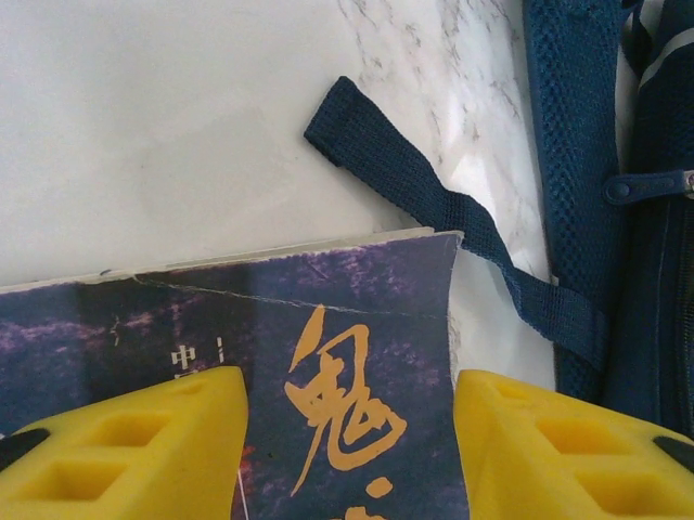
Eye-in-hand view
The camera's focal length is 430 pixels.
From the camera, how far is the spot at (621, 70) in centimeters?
Depth: 21.8 centimetres.
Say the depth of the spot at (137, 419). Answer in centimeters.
About 7.1 centimetres from the camera.
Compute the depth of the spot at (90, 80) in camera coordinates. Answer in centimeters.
The depth is 9.1 centimetres.
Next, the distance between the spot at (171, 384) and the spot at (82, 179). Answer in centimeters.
Estimated: 4.8 centimetres.
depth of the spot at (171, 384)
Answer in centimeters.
Approximately 8.1 centimetres.
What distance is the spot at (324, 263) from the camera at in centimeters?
Looks like 10.3 centimetres.
